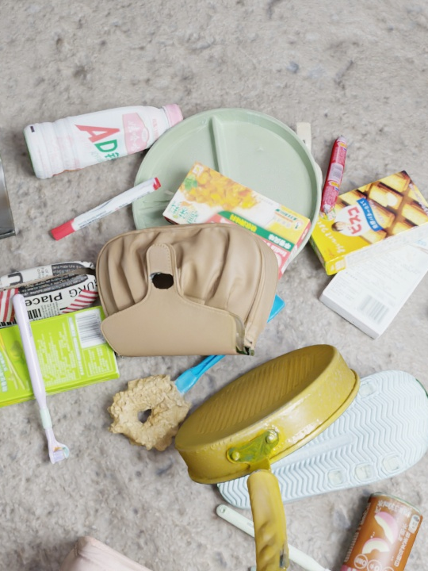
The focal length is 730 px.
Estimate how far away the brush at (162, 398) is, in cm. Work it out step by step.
Opposite edges: (277, 295), (151, 449)
True span across the view ≈ 22.8 cm
Span in the image = sqrt((277 - 151)^2 + (449 - 295)^2) = 199 px
Depth = focal length * true span / span in the image = 730 * 22.8 / 199 = 83.6 cm
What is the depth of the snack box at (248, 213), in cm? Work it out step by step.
Opposite edges: (178, 188), (297, 249)
True span across the view ≈ 15.6 cm
Span in the image = sqrt((297 - 178)^2 + (249 - 188)^2) = 134 px
Depth = focal length * true span / span in the image = 730 * 15.6 / 134 = 85.0 cm
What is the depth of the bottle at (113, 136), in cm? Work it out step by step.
Opposite edges: (28, 153), (181, 115)
True span across the view ≈ 19.8 cm
Span in the image = sqrt((181 - 28)^2 + (153 - 115)^2) = 158 px
Depth = focal length * true span / span in the image = 730 * 19.8 / 158 = 91.5 cm
